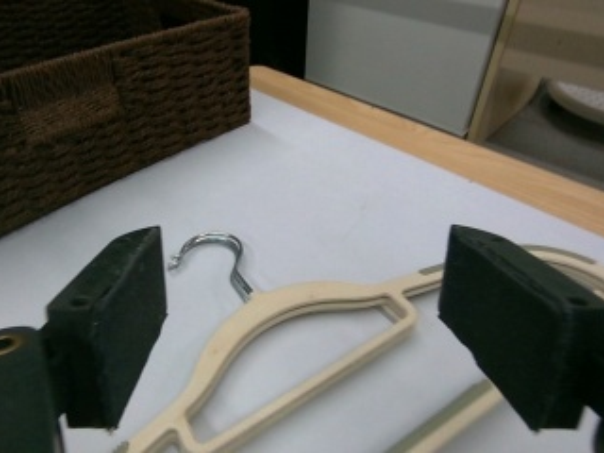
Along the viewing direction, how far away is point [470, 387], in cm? 23.8 cm
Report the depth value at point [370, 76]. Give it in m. 1.559 m
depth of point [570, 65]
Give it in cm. 120.1 cm
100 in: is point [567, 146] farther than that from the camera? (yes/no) no
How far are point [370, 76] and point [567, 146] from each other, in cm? 74.3 cm
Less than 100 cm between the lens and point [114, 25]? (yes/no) yes
